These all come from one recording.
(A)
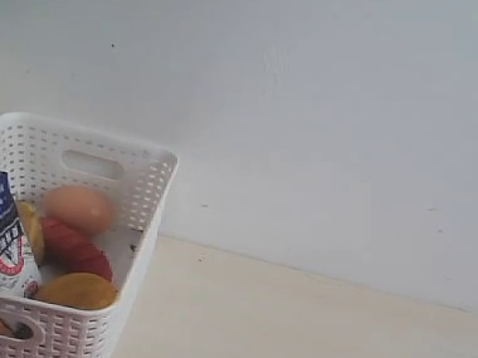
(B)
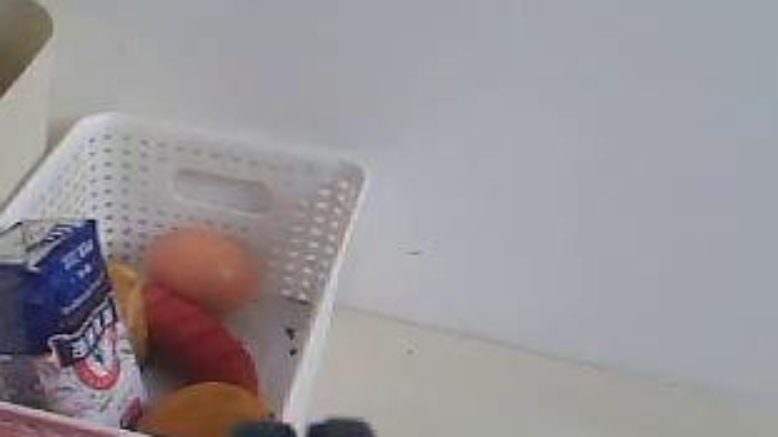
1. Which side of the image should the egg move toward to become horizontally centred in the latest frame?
Right
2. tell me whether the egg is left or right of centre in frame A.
Left
